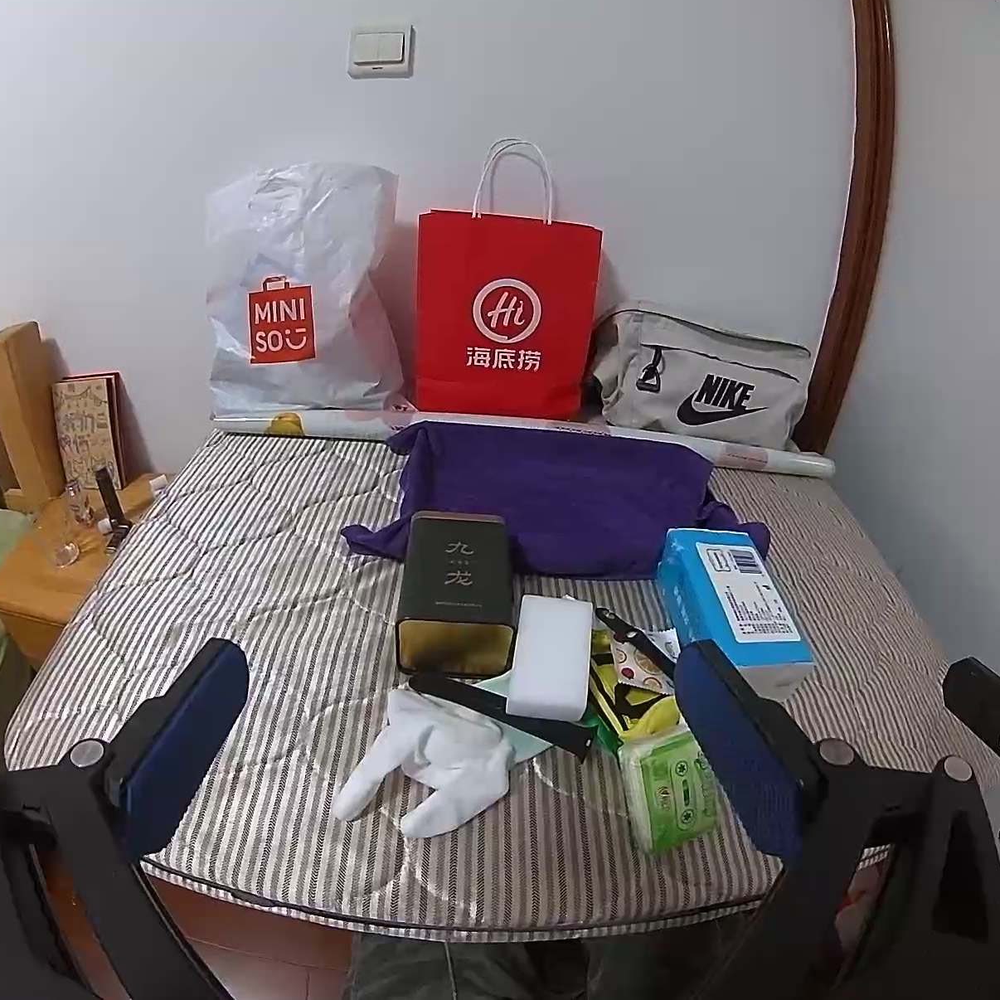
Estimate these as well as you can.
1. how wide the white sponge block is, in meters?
0.048 m
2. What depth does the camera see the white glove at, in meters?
0.281 m
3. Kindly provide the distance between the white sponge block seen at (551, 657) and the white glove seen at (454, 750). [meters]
0.085 m
